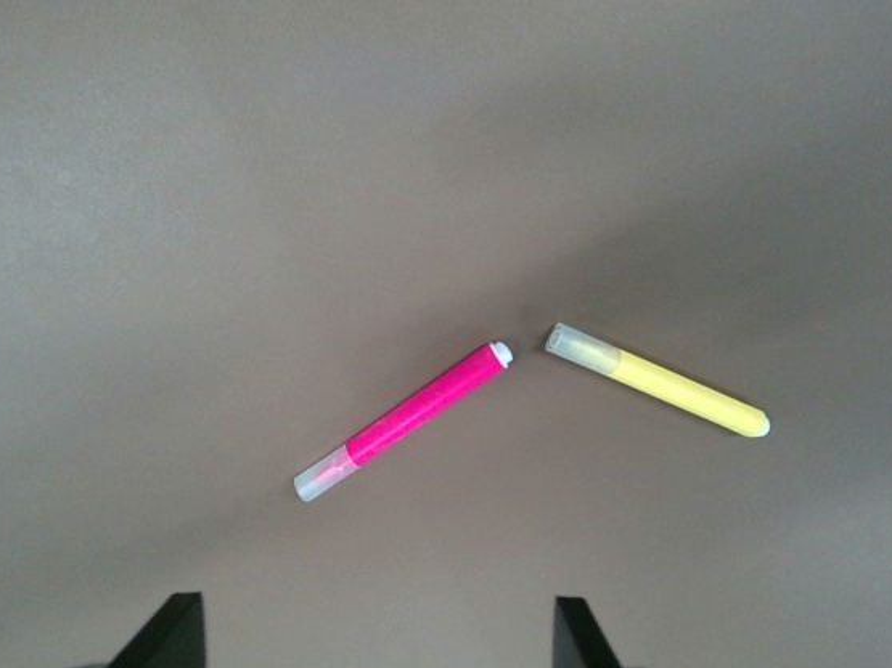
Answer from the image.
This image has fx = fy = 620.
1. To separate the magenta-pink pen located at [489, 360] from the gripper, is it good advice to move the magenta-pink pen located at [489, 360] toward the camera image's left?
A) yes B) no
B
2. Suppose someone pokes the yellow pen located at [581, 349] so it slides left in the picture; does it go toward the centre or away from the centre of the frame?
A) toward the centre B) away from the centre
A
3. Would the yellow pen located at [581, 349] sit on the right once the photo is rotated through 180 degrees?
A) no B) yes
A
